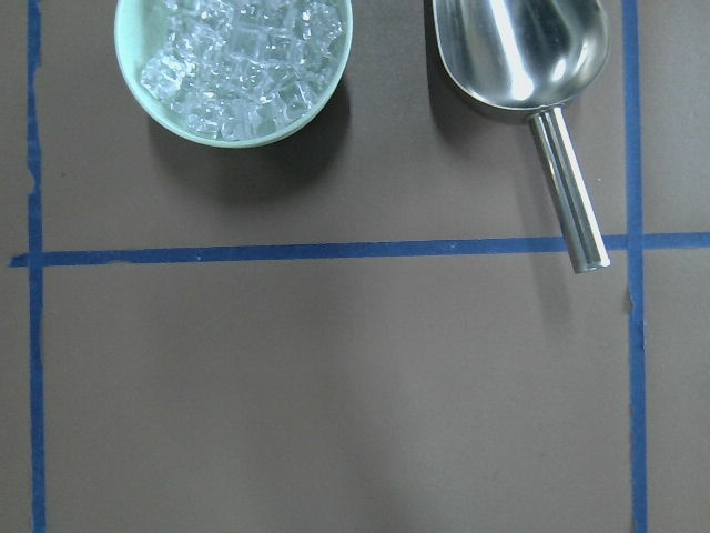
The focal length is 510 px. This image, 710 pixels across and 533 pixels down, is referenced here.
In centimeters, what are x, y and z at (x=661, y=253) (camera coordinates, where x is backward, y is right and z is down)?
(-33.4, 19.9, -0.7)

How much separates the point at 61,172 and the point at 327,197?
183 mm

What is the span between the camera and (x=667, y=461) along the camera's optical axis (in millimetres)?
333

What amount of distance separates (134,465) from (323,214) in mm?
212

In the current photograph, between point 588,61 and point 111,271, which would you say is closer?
point 588,61

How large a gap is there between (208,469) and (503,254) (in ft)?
0.799

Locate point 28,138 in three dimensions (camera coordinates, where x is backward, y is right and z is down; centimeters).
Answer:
(-35.0, -22.5, -8.7)

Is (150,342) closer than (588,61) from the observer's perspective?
No

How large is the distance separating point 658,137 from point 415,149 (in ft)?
0.519

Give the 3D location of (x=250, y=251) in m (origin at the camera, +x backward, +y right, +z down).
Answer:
(-0.344, -0.071, -0.009)

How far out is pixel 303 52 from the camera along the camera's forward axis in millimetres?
306

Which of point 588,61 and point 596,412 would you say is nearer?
point 588,61

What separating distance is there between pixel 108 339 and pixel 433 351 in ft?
0.720

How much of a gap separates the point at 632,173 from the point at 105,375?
0.376m

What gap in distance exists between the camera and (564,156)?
11.37 inches

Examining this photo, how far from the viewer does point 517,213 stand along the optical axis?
338mm

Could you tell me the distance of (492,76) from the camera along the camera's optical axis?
0.310 meters

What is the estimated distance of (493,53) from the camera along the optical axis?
0.310 meters

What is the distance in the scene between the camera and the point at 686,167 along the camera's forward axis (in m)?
0.334

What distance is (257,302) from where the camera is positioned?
34.4 cm

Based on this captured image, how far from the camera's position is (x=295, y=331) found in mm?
343
